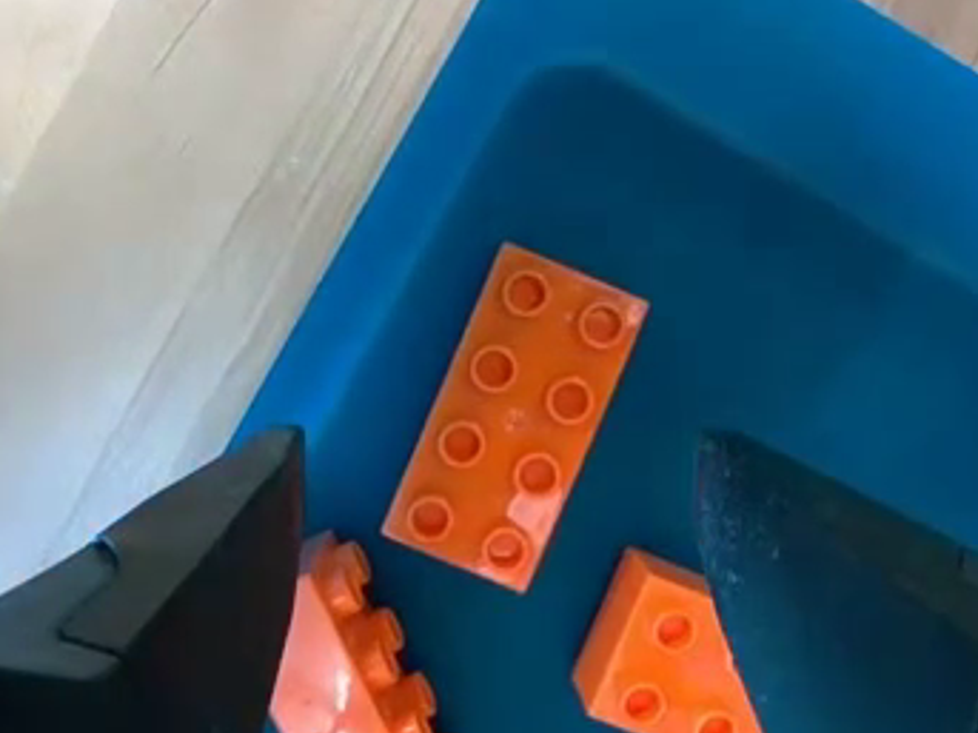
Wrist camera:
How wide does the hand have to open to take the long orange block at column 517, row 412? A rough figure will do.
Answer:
3 centimetres
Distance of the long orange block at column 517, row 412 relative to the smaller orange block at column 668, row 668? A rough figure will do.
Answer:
6 centimetres
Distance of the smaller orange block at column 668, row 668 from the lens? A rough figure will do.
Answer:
19 centimetres
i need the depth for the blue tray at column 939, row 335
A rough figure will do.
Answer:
20 centimetres
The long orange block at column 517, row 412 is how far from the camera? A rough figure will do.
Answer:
18 centimetres
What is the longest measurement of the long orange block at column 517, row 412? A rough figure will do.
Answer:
6 centimetres
